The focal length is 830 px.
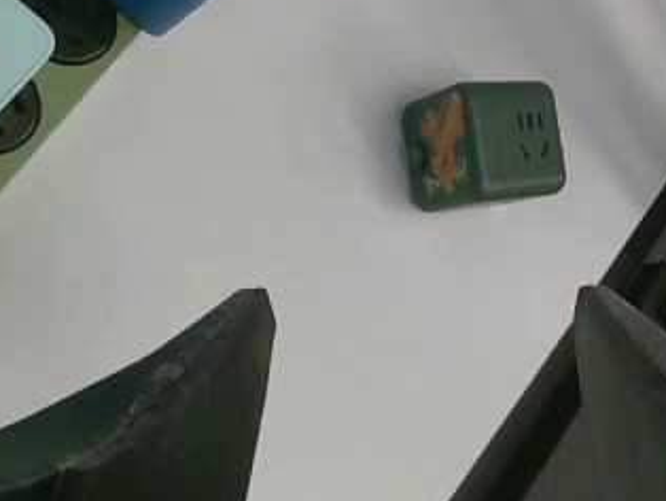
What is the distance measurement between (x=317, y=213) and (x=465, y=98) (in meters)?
0.088

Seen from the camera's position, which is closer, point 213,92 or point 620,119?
point 213,92

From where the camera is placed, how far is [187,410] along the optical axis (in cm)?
10.4

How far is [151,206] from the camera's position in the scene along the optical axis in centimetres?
36.0

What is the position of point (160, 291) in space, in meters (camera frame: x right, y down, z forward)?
(-0.071, 0.017, 0.359)

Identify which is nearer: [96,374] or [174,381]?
[174,381]

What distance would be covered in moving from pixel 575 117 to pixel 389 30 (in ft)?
0.441

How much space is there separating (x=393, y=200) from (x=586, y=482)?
195 mm

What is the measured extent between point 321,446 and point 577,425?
0.159 meters

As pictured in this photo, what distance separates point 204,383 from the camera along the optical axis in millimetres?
111

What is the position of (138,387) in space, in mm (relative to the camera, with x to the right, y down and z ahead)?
(-23, 16, 102)

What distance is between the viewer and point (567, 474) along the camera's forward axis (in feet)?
1.478

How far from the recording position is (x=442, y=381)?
16.61 inches

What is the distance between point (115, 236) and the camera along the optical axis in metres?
0.352

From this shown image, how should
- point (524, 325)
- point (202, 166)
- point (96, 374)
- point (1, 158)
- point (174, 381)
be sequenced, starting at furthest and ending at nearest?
point (524, 325) → point (202, 166) → point (96, 374) → point (1, 158) → point (174, 381)

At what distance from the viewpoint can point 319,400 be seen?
1.277ft

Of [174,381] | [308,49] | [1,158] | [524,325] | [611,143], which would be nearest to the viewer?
[174,381]

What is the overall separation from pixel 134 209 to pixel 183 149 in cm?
3.4

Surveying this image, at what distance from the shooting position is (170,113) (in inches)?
14.46

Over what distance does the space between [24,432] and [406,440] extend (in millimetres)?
334

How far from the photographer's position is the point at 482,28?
0.452m

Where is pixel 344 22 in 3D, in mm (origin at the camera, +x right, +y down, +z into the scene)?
(6, -114, 411)

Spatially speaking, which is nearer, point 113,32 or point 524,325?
point 113,32
